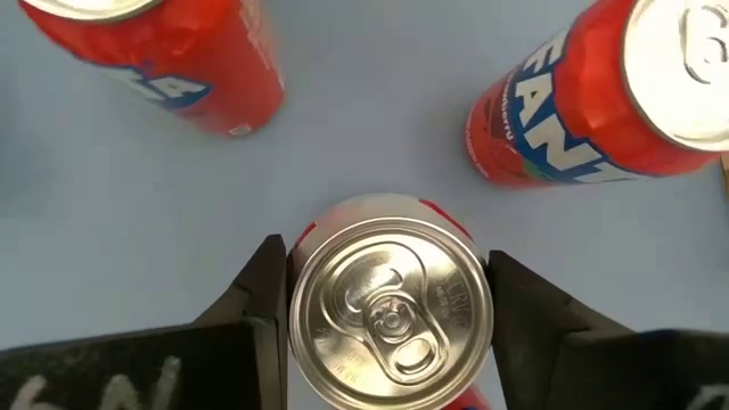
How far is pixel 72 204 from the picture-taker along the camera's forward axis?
0.190 meters

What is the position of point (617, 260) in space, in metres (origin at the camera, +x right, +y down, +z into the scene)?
(0.149, 0.034, 0.222)

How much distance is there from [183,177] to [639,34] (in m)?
0.196

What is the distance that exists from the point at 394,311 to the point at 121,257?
0.178 metres

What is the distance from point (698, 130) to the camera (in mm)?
94

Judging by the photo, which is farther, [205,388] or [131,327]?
[131,327]

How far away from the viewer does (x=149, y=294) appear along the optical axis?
194 millimetres

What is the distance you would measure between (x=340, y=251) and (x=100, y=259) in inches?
7.05

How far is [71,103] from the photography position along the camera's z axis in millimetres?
188

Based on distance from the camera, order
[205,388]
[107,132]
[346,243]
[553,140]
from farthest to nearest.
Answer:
[107,132], [553,140], [346,243], [205,388]

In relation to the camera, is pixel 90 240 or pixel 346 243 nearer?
pixel 346 243

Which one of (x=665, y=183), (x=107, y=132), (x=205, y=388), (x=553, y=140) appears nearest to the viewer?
(x=205, y=388)

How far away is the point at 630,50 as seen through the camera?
93 millimetres

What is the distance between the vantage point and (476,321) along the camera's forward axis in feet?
0.262

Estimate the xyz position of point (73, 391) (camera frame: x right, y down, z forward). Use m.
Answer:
(-0.026, 0.016, 0.032)

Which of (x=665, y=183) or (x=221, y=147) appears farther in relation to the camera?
(x=665, y=183)

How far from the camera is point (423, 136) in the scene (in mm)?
207

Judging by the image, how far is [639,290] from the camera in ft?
0.734

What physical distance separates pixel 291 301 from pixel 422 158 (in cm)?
14.8

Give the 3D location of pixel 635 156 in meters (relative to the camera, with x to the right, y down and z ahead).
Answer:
(0.078, -0.014, 0.108)

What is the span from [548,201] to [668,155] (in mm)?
115

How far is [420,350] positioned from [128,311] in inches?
7.11

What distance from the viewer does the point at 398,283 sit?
76 millimetres
